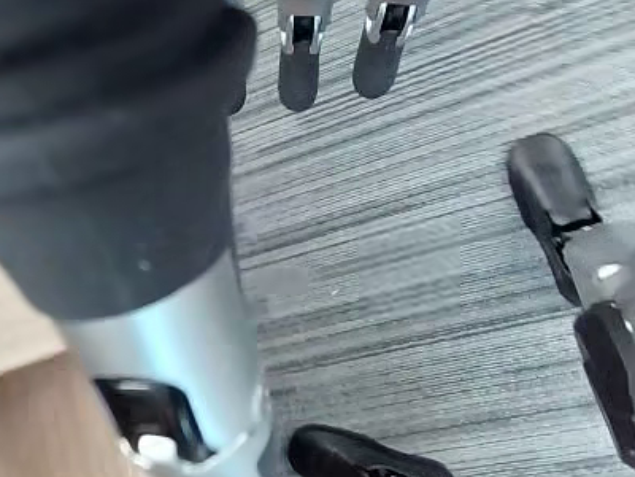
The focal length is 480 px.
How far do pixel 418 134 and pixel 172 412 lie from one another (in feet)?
1.781

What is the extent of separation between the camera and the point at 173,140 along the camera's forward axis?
2.39 inches

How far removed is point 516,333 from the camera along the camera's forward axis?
589 millimetres

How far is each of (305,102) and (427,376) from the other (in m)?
0.483

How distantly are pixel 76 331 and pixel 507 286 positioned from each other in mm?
568

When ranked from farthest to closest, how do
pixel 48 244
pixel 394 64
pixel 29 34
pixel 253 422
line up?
pixel 394 64, pixel 253 422, pixel 48 244, pixel 29 34

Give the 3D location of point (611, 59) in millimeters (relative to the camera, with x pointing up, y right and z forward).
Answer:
(192, 309, 556)

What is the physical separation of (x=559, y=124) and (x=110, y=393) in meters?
0.585

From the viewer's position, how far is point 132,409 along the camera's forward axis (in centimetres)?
9.7

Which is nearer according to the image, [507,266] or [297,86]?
[297,86]

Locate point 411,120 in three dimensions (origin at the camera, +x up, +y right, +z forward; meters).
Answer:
(0.142, 0.110, 0.594)

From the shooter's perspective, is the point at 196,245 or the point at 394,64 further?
the point at 394,64

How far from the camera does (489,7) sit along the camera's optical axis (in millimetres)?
572

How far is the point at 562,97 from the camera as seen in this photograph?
0.567 m

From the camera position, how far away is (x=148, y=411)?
0.097 metres

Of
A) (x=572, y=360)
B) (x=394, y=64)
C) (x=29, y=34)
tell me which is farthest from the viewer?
(x=572, y=360)

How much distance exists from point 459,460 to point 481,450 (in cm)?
2.8

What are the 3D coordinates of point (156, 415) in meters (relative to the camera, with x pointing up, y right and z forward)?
(-0.036, -0.033, 0.097)

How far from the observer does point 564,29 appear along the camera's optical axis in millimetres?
562

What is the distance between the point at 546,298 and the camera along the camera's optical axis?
582mm

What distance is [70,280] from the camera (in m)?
0.072

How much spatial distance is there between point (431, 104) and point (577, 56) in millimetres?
154

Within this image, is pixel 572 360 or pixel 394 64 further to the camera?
pixel 572 360
